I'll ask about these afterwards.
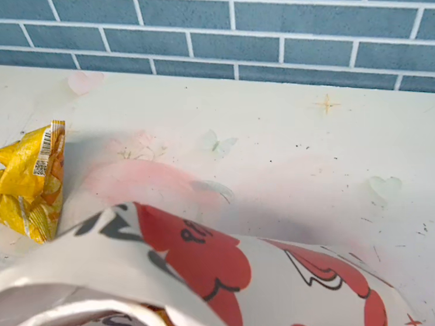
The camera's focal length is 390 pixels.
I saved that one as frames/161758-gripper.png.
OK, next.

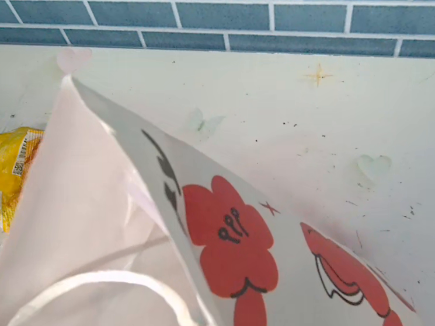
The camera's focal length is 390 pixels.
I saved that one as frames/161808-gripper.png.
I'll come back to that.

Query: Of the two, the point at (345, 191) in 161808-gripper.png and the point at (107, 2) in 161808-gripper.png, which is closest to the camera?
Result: That would be the point at (345, 191) in 161808-gripper.png.
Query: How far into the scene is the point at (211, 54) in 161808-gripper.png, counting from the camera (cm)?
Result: It's about 53.2 centimetres away.
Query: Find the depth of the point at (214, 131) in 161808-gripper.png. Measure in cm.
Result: Close to 45.9 centimetres.
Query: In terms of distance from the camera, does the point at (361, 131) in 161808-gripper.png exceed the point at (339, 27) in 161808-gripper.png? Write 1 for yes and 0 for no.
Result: 0
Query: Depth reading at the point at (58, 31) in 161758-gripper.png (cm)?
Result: It's 59.2 centimetres away.
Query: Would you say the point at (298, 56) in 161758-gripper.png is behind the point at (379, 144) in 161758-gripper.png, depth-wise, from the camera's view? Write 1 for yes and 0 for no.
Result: 1
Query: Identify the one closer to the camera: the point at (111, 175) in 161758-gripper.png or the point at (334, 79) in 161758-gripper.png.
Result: The point at (111, 175) in 161758-gripper.png, by the look of it.
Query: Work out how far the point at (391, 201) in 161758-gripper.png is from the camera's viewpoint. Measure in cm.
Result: About 39.9 centimetres.
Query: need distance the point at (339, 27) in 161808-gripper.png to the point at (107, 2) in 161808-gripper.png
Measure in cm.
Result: My estimate is 29.5 centimetres.
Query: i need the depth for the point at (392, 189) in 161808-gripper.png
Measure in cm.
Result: The point at (392, 189) in 161808-gripper.png sits about 38.1 centimetres away.
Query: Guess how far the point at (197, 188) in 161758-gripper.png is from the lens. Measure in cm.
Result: I'd say 43.4 centimetres.
